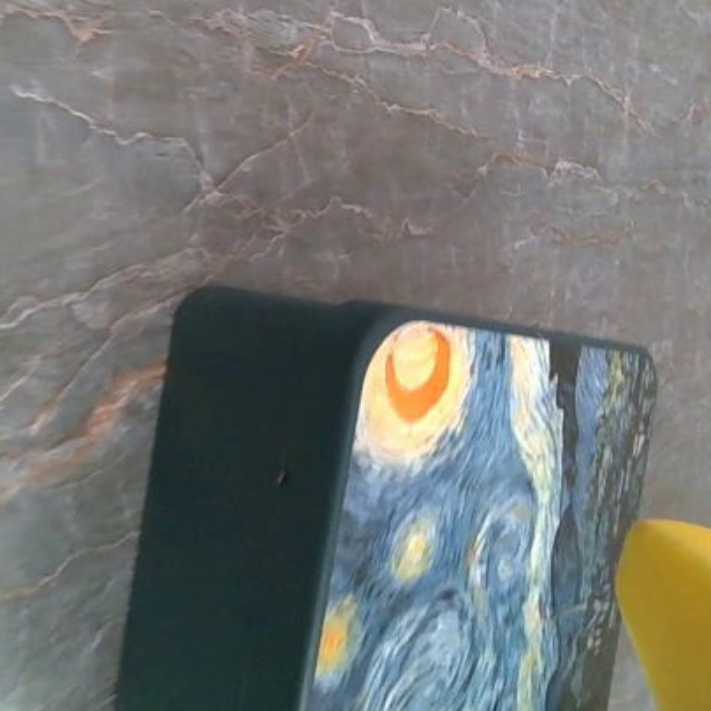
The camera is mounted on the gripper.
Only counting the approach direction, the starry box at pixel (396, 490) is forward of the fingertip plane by 4.0 cm.
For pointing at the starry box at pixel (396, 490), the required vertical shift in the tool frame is down.
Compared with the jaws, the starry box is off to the right.
